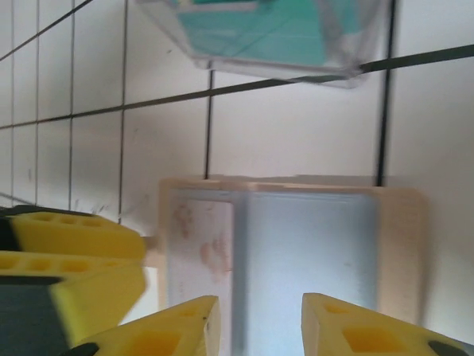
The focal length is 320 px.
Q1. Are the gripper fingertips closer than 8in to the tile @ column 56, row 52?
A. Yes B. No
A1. B

